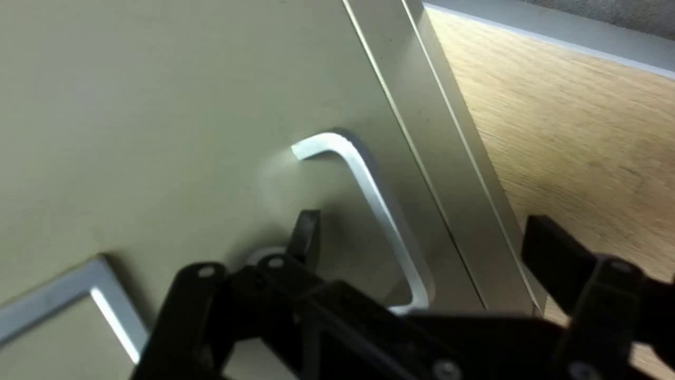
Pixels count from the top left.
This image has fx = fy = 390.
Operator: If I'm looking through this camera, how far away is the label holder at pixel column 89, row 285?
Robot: 113 mm, roughly.
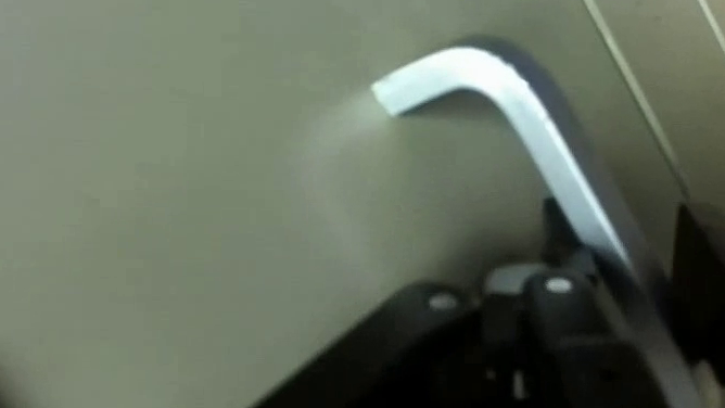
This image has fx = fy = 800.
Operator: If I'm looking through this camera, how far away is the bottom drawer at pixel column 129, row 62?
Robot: 135 mm, roughly.
